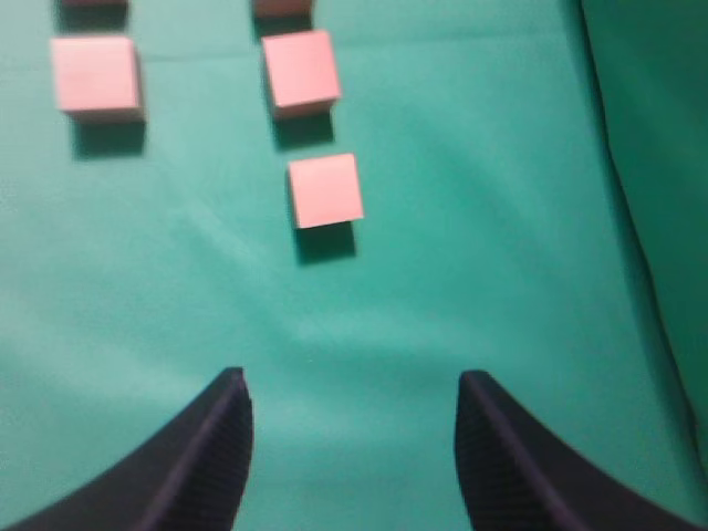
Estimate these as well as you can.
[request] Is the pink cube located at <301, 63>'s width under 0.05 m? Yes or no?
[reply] Yes.
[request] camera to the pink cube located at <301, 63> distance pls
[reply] Approximately 252 mm.
